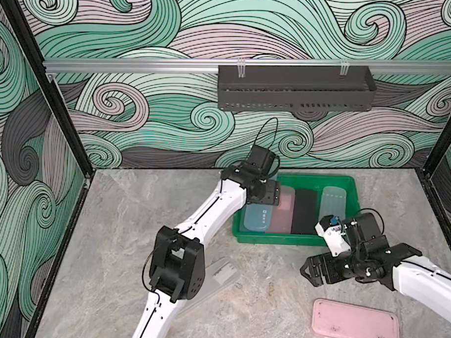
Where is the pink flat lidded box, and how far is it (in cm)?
(376, 328), 85.5 cm
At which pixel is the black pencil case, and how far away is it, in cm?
(304, 210), 110.6 cm
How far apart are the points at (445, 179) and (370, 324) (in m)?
0.614
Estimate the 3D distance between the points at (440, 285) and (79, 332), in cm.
80.3
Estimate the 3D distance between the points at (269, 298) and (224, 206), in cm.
33.8
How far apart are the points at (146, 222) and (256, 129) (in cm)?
45.8
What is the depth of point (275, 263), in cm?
100.7
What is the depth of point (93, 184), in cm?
120.3
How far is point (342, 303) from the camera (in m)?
0.916
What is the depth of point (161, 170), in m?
1.228
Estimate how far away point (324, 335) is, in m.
0.858
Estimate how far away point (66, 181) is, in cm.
115.4
